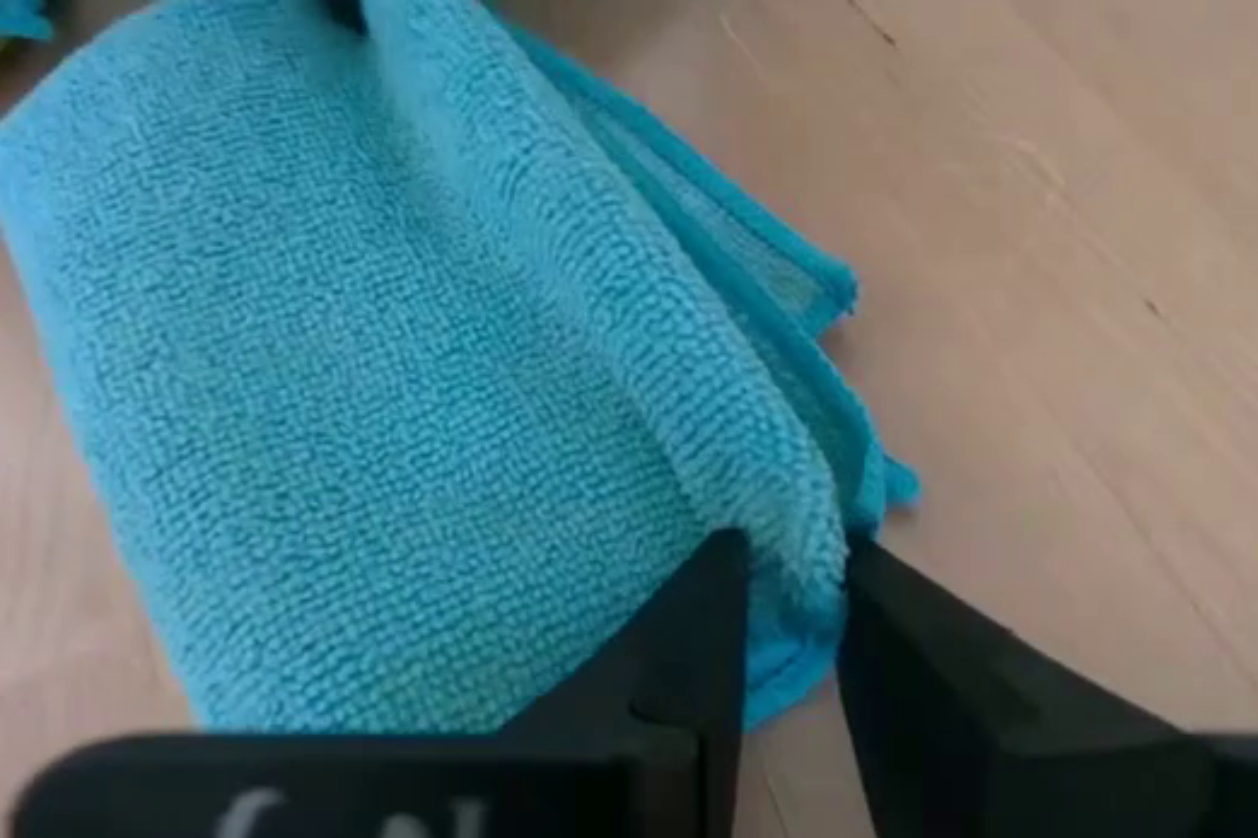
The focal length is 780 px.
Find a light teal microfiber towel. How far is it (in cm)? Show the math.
Location: (431, 317)
Edges: (51, 365), (831, 365)
Apparent span = 831 − 51 = 780 px
Real span ≈ 12.1 cm
Distance = focal length × real span / apparent span = 780 × 12.1 / 780 = 12.1 cm
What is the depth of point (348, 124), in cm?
13.5
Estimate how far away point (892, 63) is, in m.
0.162
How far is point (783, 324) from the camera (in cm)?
11.9
